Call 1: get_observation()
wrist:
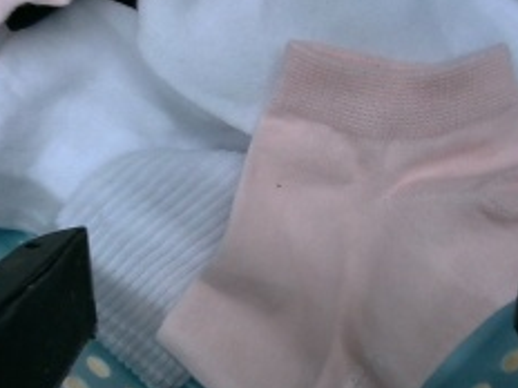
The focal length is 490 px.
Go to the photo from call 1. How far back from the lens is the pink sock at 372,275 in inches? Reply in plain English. The estimated depth of the pink sock at 372,275 from the camera is 5.6 in.
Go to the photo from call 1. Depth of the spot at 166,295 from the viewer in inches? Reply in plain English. The estimated depth of the spot at 166,295 from the camera is 6.2 in.
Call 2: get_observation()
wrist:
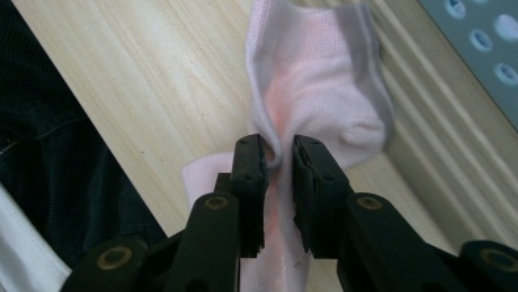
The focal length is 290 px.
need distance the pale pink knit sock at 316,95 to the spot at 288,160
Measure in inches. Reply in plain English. The estimated distance from the spot at 288,160 to the pale pink knit sock at 316,95 is 1.1 in.
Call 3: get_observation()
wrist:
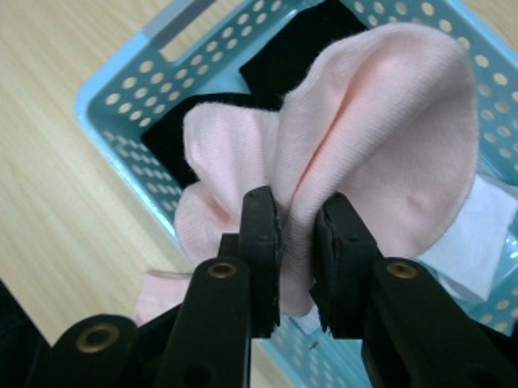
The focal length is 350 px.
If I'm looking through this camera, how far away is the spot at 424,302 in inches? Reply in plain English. From the viewpoint of this photo, the spot at 424,302 is 2.4 in away.
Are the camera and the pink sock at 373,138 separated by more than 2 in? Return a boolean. true
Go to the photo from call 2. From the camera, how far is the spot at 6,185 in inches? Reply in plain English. The camera sees the spot at 6,185 at a depth of 8.7 in.
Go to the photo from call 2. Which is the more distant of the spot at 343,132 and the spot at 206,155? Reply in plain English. As for the spot at 343,132 and the spot at 206,155, the farther away is the spot at 206,155.
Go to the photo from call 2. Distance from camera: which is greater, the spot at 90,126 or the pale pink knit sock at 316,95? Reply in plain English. Checking the spot at 90,126 against the pale pink knit sock at 316,95, the farther from the camera turns out to be the spot at 90,126.
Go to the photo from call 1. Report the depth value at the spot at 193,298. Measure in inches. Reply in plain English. Relative to the camera, the spot at 193,298 sits at a depth of 5.7 in.
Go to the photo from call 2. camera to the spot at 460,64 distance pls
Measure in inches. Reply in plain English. The range from the camera to the spot at 460,64 is 4.8 in.
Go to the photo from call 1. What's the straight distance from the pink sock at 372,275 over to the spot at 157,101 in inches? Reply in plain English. Straight-line distance, the pink sock at 372,275 to the spot at 157,101: 3.4 in.
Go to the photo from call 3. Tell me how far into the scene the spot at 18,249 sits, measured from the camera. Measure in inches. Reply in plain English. Measured from the camera, the spot at 18,249 is 11.7 in away.
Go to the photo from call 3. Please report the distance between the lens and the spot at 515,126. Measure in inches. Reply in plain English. The depth of the spot at 515,126 is 8.6 in.
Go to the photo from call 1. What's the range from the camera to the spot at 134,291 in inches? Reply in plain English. From the lens, the spot at 134,291 is about 6.1 in away.
